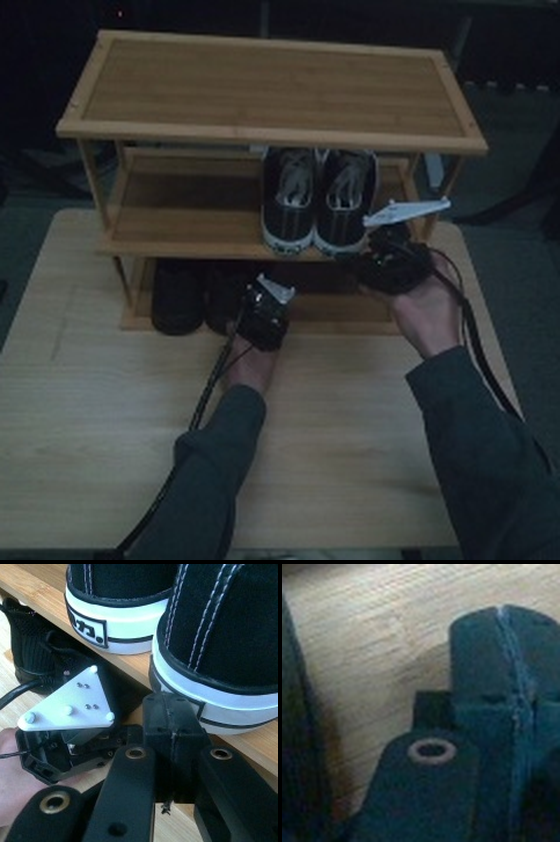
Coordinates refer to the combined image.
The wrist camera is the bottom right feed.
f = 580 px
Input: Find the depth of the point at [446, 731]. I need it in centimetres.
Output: Close to 7.5 centimetres.
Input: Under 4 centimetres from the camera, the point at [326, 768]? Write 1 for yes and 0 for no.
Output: 0
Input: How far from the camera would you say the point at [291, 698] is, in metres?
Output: It's 0.098 metres away.
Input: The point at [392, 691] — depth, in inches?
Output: 4.6 inches from the camera.
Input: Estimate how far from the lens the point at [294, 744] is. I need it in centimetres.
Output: The point at [294, 744] sits about 9.2 centimetres away.
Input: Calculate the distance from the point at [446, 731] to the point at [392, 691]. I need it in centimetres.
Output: The distance is about 4.4 centimetres.
